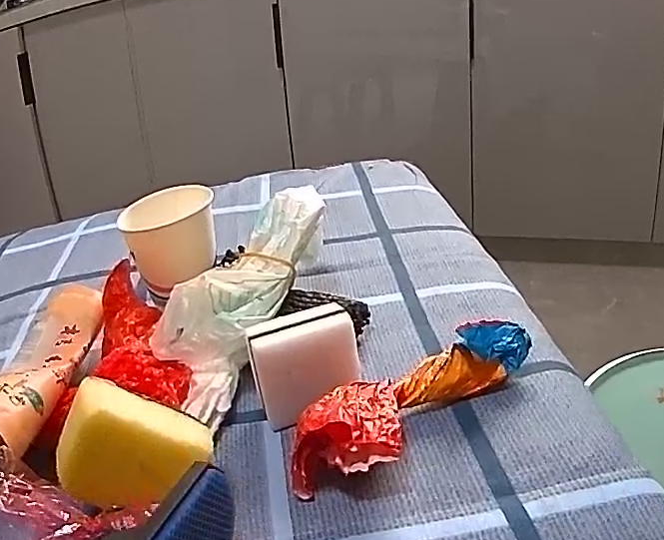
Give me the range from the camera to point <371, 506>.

Approx. 275 mm.

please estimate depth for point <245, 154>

Approx. 1502 mm.

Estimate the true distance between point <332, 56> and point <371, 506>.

Approx. 1197 mm.

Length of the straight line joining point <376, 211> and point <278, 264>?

Approx. 204 mm.

